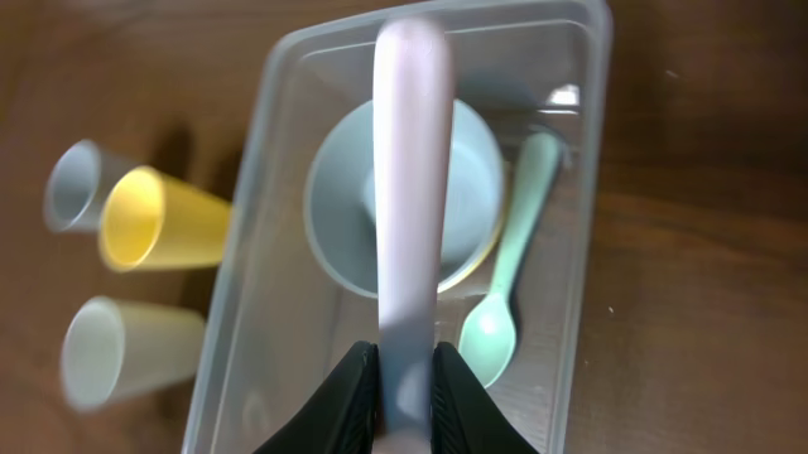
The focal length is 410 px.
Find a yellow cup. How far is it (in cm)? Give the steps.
Pixel: (164, 220)
Edge pixels: (157, 268), (172, 177)
Size in pixels = √((172 − 157)² + (268 − 177)²) = 92 px
Real size ≈ 6.9 cm
Depth = focal length × real size / size in pixels = 410 × 6.9 / 92 = 30.8 cm
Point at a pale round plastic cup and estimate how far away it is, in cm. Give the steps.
Pixel: (133, 341)
Edge pixels: (124, 398), (138, 303)
Size in pixels = √((138 − 124)² + (398 − 303)²) = 96 px
Real size ≈ 6.8 cm
Depth = focal length × real size / size in pixels = 410 × 6.8 / 96 = 29.0 cm
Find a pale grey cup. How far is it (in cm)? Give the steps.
Pixel: (66, 209)
Edge pixels: (55, 232), (104, 150)
Size in pixels = √((104 − 55)² + (232 − 150)²) = 96 px
Real size ≈ 8.1 cm
Depth = focal length × real size / size in pixels = 410 × 8.1 / 96 = 34.6 cm
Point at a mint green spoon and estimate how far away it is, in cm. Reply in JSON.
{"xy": [486, 348], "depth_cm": 24.9}
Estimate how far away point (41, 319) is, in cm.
48.8
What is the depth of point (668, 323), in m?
0.214
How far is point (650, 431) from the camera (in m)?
0.209
